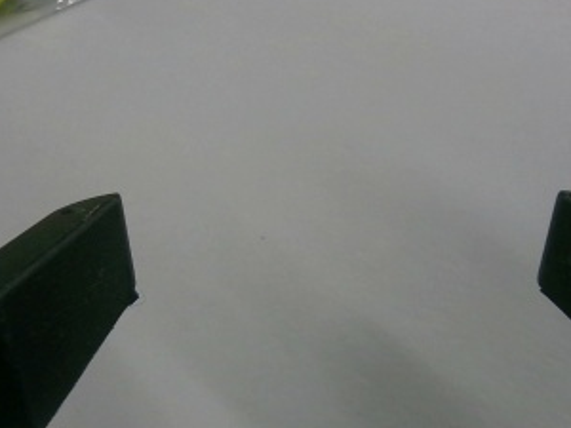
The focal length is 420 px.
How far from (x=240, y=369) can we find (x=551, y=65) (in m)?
0.235

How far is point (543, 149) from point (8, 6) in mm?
389

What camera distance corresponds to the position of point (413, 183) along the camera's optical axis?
0.606ft

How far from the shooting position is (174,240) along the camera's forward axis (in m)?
0.178

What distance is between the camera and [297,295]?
156 millimetres

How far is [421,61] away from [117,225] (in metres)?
0.216

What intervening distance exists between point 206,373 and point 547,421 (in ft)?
0.357

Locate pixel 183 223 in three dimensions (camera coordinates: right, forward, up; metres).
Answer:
(-0.044, 0.183, -0.004)

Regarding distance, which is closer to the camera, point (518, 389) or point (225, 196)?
point (518, 389)

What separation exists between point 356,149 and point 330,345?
99 mm

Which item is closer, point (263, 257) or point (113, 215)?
point (113, 215)

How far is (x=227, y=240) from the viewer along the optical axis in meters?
0.175

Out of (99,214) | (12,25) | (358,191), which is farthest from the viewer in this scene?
(12,25)

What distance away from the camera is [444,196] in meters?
0.179

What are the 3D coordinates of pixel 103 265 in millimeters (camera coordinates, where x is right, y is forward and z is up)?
(-34, 80, -10)

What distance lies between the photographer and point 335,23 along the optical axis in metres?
0.278

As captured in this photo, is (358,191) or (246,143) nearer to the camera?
(358,191)

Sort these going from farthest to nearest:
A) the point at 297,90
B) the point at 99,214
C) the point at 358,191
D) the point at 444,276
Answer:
the point at 297,90, the point at 358,191, the point at 444,276, the point at 99,214

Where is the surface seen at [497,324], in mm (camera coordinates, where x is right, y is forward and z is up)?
(75, 141, -39)

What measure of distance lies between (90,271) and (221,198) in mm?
116

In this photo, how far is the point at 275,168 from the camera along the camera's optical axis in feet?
0.652

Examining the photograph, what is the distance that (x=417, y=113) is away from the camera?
0.703 feet

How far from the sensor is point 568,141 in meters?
0.190
